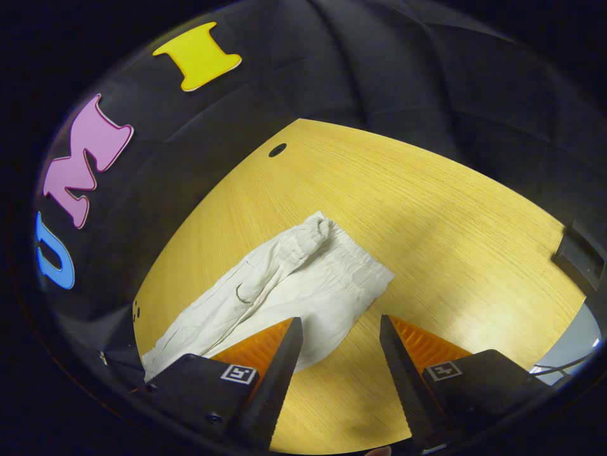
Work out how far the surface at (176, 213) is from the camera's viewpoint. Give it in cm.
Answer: The depth is 53.4 centimeters.
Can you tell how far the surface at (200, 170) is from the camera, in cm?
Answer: 50.7 centimeters from the camera.
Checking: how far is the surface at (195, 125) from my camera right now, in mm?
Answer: Somewhere near 416 millimeters.
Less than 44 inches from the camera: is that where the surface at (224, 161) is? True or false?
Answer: true
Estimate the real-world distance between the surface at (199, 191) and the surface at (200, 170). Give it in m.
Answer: approx 0.070 meters
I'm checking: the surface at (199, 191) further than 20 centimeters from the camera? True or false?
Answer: true
